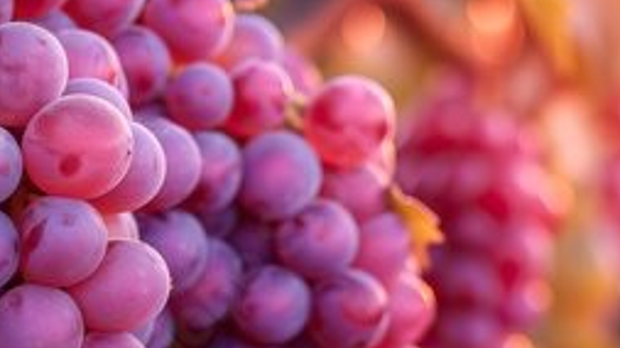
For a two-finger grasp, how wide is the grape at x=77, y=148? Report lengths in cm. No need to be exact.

2 cm

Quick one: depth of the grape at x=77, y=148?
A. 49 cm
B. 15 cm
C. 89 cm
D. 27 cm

D

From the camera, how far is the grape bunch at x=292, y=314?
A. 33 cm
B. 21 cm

A

